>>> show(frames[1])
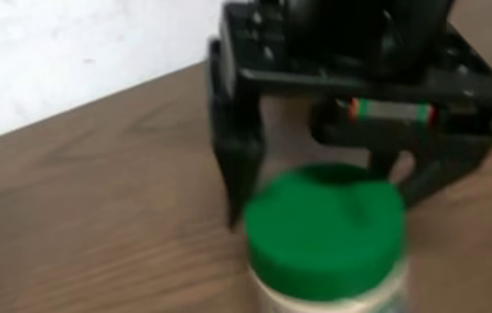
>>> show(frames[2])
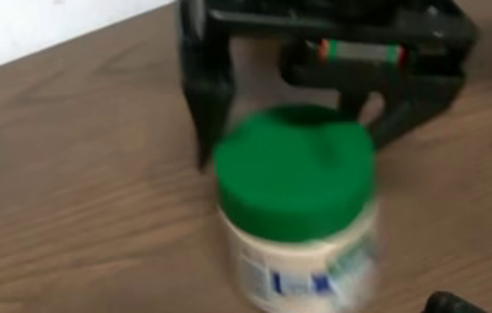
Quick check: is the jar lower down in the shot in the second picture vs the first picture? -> no
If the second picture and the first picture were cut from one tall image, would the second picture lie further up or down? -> down
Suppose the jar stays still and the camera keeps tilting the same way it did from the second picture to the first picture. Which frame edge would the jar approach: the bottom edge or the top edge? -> the bottom edge
